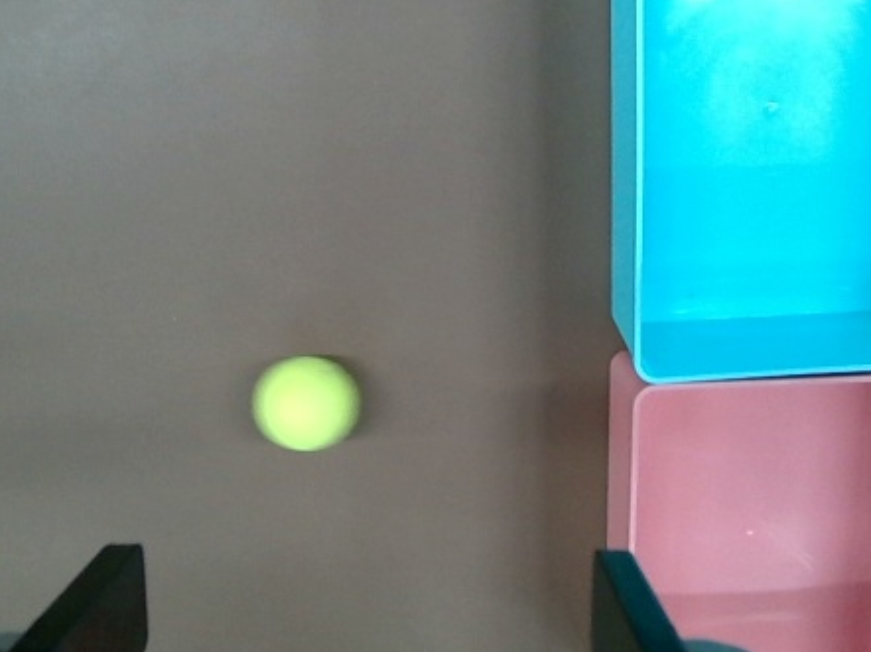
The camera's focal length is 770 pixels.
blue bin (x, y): (637, 107)
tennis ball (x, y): (306, 400)
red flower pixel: not found
